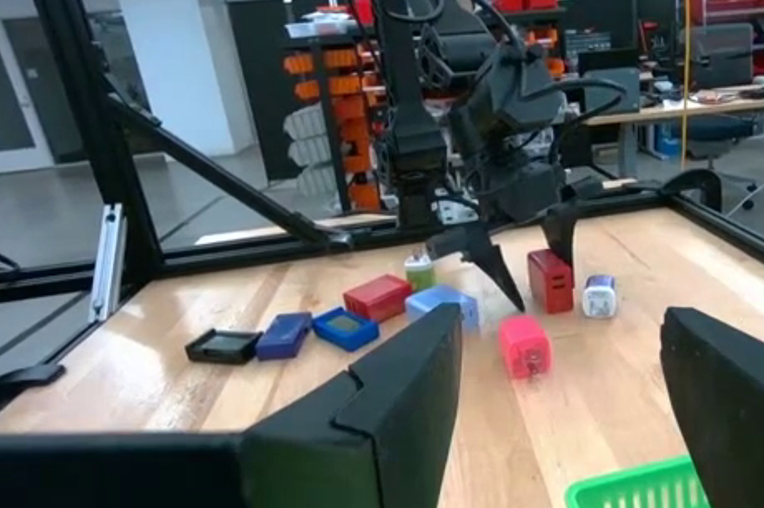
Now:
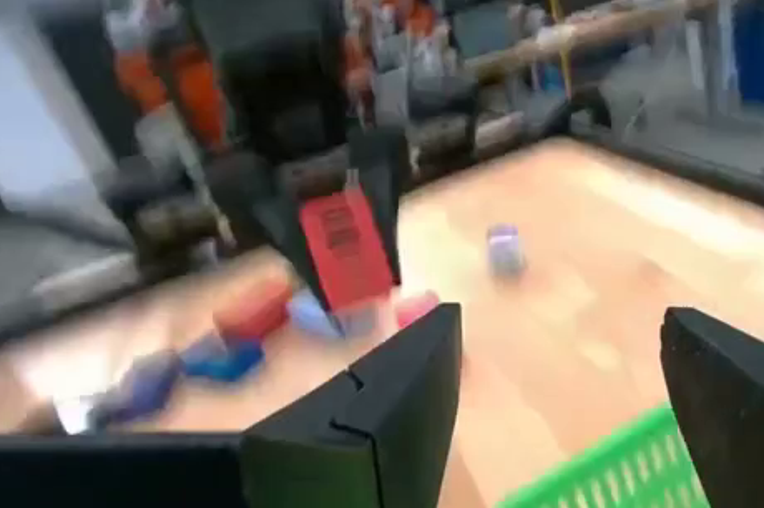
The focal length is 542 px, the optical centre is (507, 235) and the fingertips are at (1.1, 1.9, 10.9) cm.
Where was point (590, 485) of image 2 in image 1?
[646, 494]
